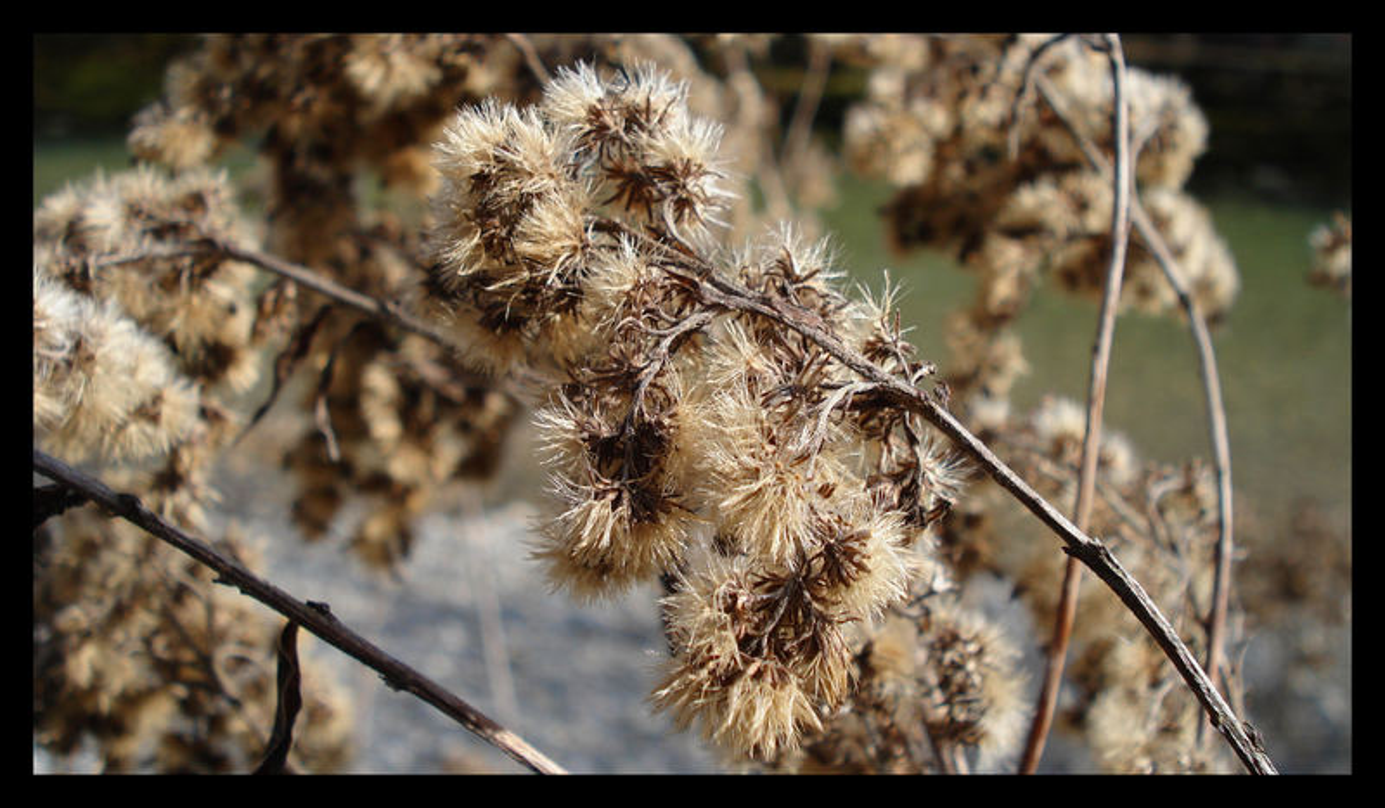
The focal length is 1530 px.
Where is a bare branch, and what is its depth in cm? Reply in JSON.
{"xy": [1093, 409], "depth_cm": 13.8}
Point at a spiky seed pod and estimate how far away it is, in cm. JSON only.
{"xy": [611, 488], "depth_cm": 12.1}
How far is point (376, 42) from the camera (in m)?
0.148
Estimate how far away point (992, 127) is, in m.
0.162
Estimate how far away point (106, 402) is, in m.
0.133
